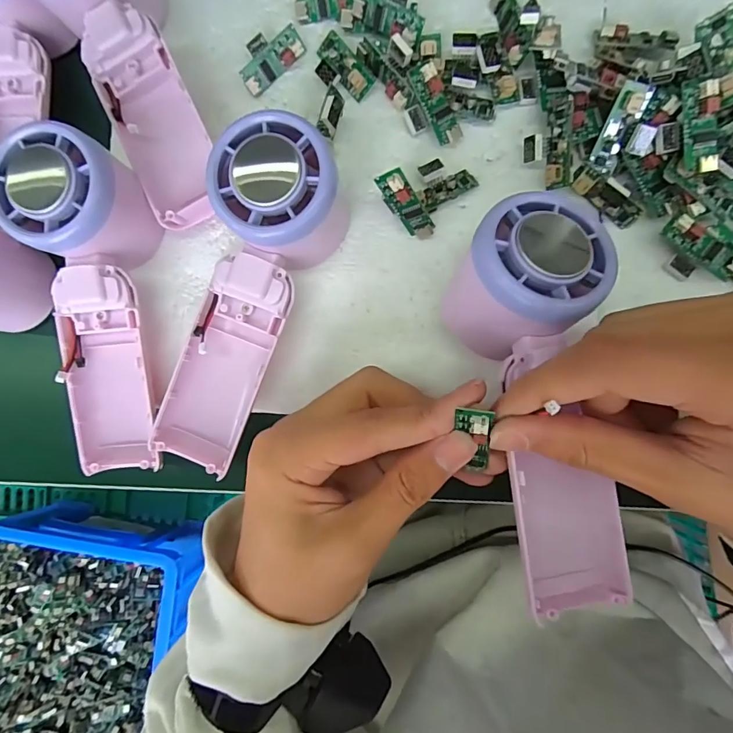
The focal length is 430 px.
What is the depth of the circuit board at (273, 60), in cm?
23.5
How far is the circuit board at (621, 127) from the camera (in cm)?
20.9
